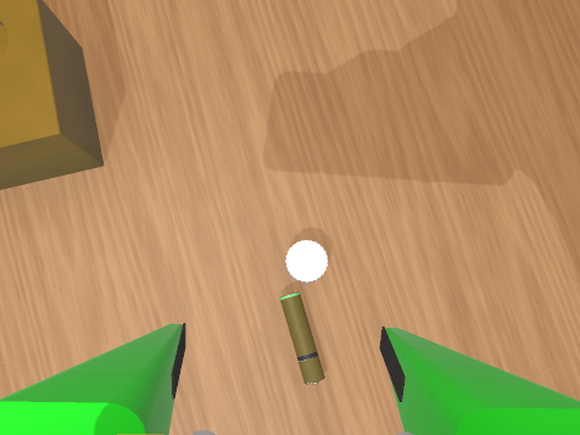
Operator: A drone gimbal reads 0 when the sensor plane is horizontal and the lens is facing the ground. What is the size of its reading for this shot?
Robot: 9°
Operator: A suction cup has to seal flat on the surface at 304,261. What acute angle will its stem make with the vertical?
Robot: 0°
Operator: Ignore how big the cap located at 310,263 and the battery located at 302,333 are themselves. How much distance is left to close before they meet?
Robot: 0.5 centimeters
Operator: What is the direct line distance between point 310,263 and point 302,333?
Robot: 3.4 centimeters
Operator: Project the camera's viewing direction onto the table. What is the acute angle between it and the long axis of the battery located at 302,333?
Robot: 12°
